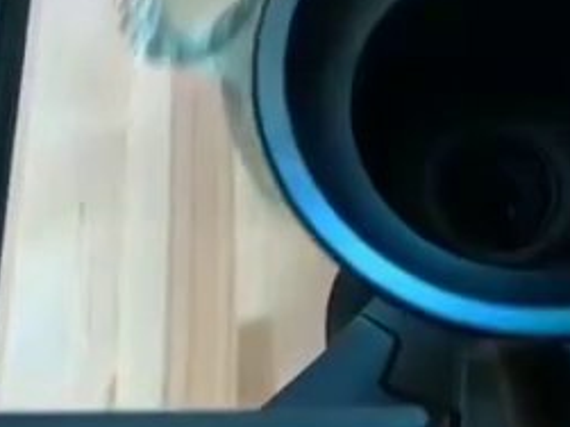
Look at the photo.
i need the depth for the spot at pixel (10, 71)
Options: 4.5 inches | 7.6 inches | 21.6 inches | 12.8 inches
12.8 inches

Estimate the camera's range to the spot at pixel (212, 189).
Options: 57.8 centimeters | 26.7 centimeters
26.7 centimeters

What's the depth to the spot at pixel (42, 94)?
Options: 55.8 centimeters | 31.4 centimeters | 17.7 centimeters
31.4 centimeters

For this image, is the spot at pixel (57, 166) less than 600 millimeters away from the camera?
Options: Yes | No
Yes

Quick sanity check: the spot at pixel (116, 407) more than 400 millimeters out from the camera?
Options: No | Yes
No

